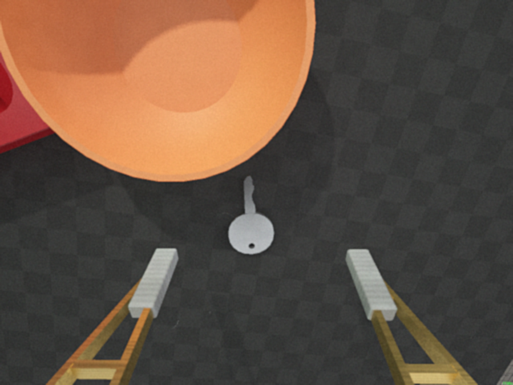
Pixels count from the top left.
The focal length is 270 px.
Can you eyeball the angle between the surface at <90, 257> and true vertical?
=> roughly 90 degrees
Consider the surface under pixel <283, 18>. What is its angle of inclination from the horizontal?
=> roughly 59 degrees
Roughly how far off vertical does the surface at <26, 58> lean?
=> roughly 11 degrees
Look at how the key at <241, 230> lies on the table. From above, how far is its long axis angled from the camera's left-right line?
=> roughly 67 degrees
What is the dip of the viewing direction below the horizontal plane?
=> roughly 71 degrees
